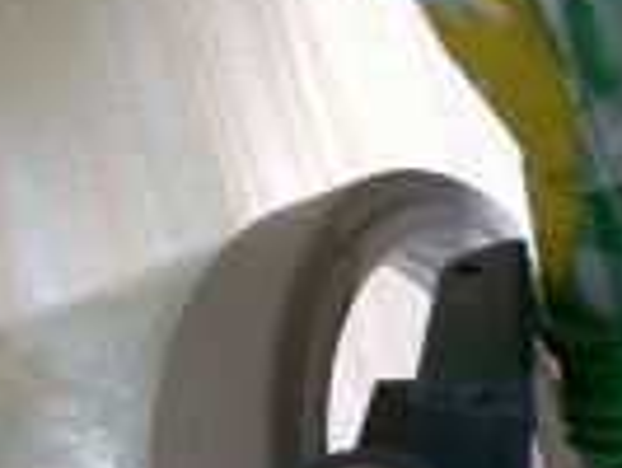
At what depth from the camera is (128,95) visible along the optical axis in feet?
0.765

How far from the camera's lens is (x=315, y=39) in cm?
29.3

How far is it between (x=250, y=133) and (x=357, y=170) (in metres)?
0.041

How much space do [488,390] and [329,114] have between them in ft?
0.703

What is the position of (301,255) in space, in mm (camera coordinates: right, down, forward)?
(0, 2, 113)

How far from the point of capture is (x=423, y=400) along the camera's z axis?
77 mm

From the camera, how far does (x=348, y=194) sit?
0.123 meters

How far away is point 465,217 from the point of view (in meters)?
0.124

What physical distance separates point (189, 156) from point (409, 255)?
12.9 cm

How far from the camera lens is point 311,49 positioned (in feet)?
0.946

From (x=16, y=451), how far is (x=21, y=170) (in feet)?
0.200

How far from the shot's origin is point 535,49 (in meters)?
0.070

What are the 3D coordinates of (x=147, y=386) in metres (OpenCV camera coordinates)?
(-0.017, 0.017, 0.120)

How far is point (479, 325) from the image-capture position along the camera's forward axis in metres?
0.088

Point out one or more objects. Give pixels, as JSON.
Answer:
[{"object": "glass jar", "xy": [250, 409]}]

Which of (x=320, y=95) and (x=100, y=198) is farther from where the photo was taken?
(x=320, y=95)
